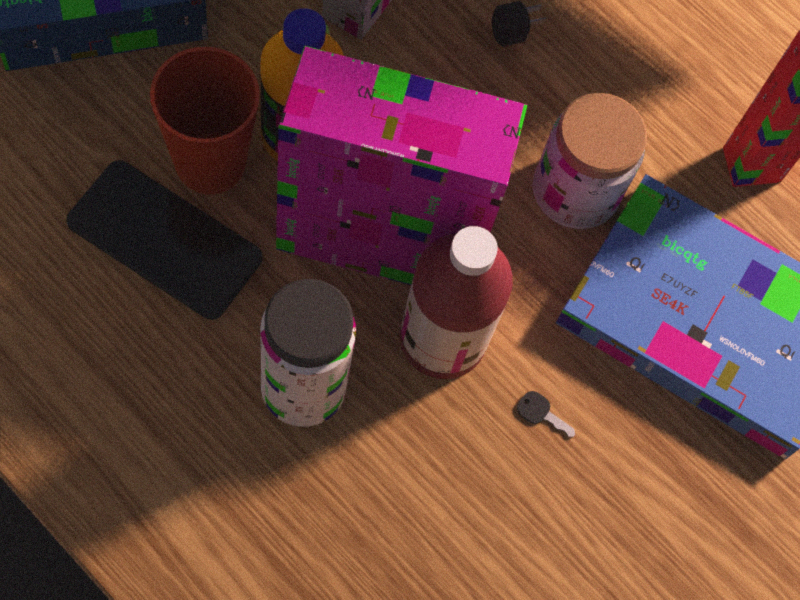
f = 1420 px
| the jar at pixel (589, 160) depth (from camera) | 104.9 centimetres |
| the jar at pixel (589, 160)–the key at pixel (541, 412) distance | 19.3 centimetres |
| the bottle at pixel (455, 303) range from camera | 96.3 centimetres |
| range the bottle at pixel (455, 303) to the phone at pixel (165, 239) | 26.2 centimetres |
